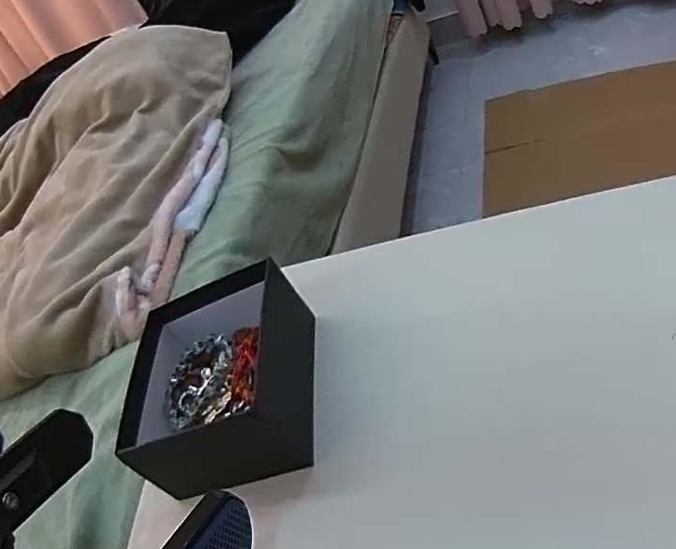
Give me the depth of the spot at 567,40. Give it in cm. 143.8
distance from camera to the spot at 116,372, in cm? 48.4
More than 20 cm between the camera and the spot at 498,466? yes
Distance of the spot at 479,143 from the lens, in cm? 126.2
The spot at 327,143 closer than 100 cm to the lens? yes
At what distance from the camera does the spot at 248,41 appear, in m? 1.045
